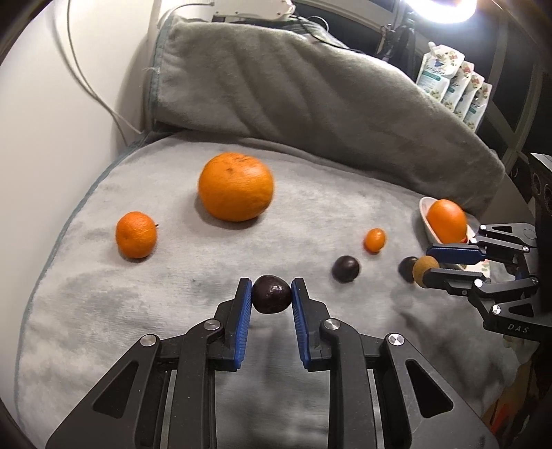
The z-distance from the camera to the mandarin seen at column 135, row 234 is 13.6cm.
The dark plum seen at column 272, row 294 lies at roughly 10.9cm from the camera.
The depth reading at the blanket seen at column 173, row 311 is 12.6cm.
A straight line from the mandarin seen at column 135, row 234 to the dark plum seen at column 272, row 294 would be 11.1cm long.
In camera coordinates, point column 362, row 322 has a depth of 15.2cm.
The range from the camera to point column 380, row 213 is 26.9cm.
